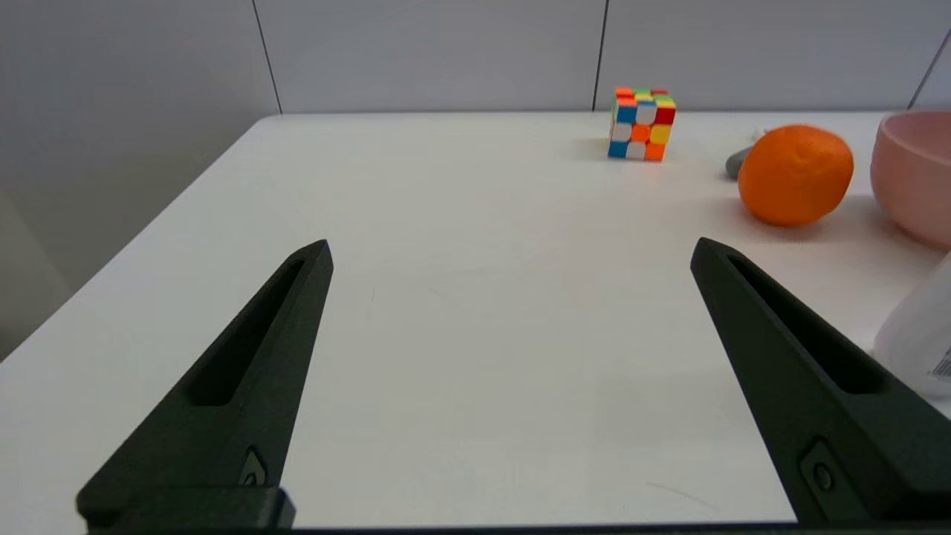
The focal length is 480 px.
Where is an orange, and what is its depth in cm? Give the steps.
Position in the image: (796, 174)
Edges: (772, 128), (818, 220)
Apparent size = sqrt((818 - 772)^2 + (220 - 128)^2) = 103 px
True size: about 7.8 cm
Depth = focal length * true size / apparent size = 480 * 7.8 / 103 = 36.3 cm
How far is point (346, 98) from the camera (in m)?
0.608
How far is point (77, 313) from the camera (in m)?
0.314
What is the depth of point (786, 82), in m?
0.588
